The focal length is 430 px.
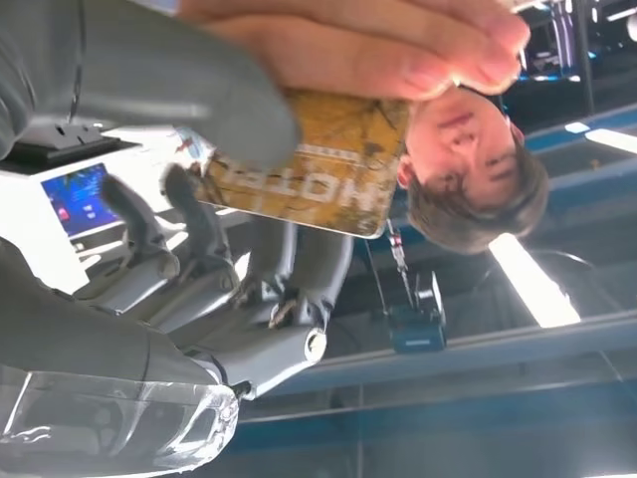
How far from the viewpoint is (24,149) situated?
1133 millimetres

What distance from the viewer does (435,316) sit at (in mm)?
2113

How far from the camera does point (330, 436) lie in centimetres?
246.5

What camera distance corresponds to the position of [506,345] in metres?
2.271

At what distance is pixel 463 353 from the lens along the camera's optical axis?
2337 millimetres

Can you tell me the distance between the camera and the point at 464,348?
2.338 m

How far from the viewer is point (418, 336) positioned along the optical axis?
6.974 feet

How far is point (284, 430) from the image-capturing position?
253.1 centimetres

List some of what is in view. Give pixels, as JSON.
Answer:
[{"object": "room key", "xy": [307, 164]}]

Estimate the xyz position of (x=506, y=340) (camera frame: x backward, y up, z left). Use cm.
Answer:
(-229.3, -52.6, -96.8)
